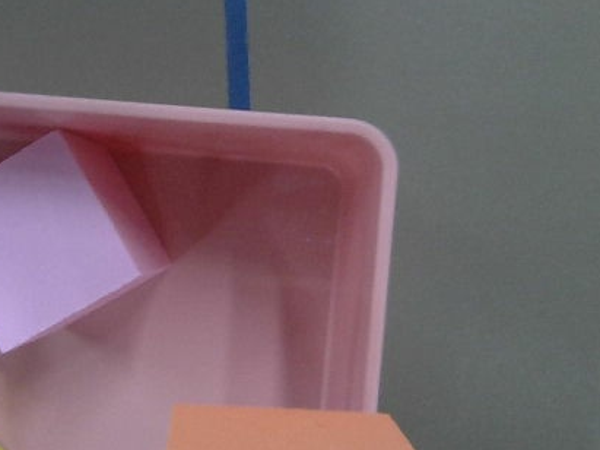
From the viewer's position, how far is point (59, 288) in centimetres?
24.4

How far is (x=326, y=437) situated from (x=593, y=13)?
0.760ft

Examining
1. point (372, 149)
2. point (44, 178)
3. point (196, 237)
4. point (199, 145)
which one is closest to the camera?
point (372, 149)

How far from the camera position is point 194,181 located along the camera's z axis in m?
0.30

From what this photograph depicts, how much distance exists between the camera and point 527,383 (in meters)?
0.31

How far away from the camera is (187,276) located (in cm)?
30.4

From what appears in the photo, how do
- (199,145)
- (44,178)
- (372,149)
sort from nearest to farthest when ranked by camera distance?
(372,149) < (44,178) < (199,145)

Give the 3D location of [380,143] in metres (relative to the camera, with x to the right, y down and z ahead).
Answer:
(0.023, -0.024, 0.201)

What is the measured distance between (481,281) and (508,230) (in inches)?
1.00

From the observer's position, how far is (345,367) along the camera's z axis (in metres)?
0.27

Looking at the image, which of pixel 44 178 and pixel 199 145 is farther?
pixel 199 145

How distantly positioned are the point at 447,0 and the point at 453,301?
132 mm

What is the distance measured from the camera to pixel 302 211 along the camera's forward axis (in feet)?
0.99

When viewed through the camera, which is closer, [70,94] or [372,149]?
[372,149]

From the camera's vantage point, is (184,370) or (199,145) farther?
(184,370)

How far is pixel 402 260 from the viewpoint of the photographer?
305 mm

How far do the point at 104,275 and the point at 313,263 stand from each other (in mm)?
98

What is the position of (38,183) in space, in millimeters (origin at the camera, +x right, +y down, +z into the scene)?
(-98, -15, 244)

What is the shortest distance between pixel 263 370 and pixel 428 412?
0.248 feet

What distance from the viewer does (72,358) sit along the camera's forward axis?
0.31 m

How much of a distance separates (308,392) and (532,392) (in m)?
0.10

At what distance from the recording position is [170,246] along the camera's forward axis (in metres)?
0.30

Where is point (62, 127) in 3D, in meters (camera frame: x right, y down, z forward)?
(-0.089, -0.037, 0.246)
